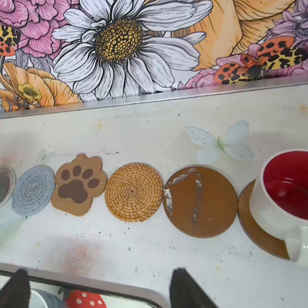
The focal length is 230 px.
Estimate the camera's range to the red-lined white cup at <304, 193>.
Depth: 36.4 centimeters.
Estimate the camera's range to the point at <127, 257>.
Depth: 36.1 centimeters.
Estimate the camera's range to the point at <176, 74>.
Depth: 52.5 centimeters.
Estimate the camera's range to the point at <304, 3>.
Depth: 41.8 centimeters.
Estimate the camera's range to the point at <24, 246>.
Depth: 38.5 centimeters.
